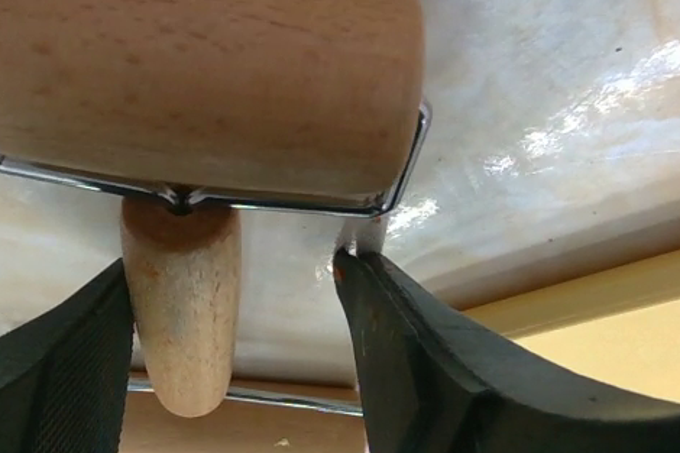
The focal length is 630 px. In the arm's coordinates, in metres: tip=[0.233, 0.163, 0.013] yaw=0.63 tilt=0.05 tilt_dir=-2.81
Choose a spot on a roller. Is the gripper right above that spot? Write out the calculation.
Roller: pixel (193, 83)
Going straight down, the gripper lands at: (252, 260)
Gap right in the picture ≈ -0.006 m
Gap up in the picture ≈ 0.073 m
Picture right, in the arm's axes = (cos(yaw), sin(yaw)) = (cos(0.63), sin(0.63)) = (0.808, 0.589)
Picture up, in the arm's axes = (-sin(yaw), cos(yaw)) = (-0.589, 0.808)
Move = gap right · picture right + gap up · picture up = -0.006 · (0.808, 0.589) + 0.073 · (-0.589, 0.808) = (-0.048, 0.055) m
Goal = tip + move = (0.233, 0.163) + (-0.048, 0.055) = (0.185, 0.218) m
Distance to move = √((-0.048)² + 0.055²) = 0.073 m
Lined up (within 0.02 m)? 0.073 ≥ 0.02, so no
